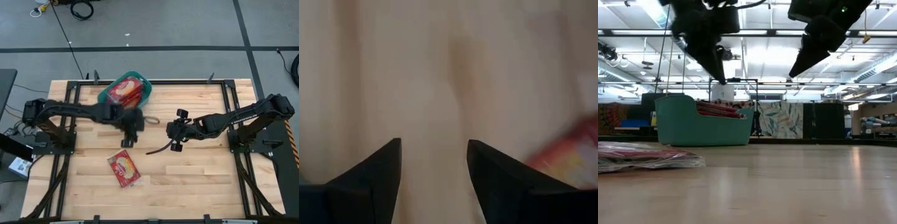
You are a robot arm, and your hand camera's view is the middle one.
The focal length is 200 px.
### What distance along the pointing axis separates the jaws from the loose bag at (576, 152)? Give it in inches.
roughly 3.4 in

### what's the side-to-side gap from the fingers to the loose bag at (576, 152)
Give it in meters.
right: 0.155 m

